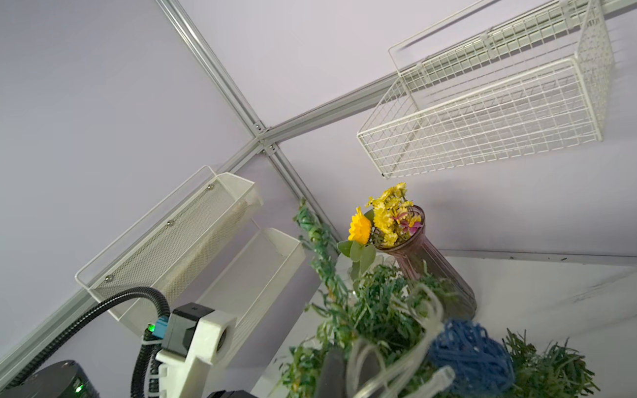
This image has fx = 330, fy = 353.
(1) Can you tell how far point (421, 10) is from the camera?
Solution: It's about 453 millimetres away.
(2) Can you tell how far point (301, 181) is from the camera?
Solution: It's about 957 millimetres away.
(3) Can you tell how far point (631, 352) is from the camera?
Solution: It's about 411 millimetres away.
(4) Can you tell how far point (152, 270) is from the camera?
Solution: It's about 716 millimetres away.
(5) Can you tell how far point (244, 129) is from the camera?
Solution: It's about 888 millimetres away.
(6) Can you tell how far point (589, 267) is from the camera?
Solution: It's about 517 millimetres away.
